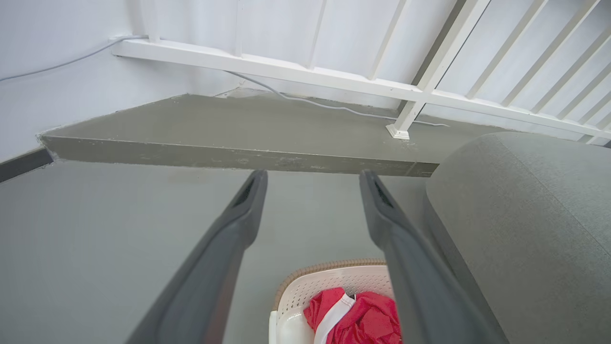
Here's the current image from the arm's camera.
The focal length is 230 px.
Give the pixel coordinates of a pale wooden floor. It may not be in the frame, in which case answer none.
none

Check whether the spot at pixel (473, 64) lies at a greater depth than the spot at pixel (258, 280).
yes

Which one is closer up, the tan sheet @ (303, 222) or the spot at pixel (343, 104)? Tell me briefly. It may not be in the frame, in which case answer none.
none

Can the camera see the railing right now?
yes

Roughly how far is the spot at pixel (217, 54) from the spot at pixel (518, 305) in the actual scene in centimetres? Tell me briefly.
Around 77.3 centimetres.

